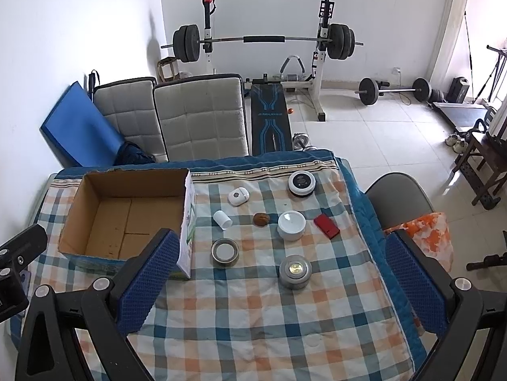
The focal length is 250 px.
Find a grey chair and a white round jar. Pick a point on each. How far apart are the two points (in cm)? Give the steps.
Grey chair: at (398, 197), depth ≈ 59.3 cm
White round jar: at (291, 226), depth ≈ 55.9 cm
Offset across the image ≈ 28.8 cm
Depth offset = 59.3 - 55.9 = 3.4 cm
Distance = sqrt(offset across the image^2 + depth offset^2) = sqrt(28.8^2 + 3.4^2) = 29.0 cm
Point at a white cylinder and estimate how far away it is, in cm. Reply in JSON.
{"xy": [222, 220], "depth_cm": 57.0}
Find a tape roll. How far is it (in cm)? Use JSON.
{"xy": [225, 251], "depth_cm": 51.6}
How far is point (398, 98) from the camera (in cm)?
255.5
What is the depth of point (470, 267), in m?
1.112
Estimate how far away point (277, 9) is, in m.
1.900
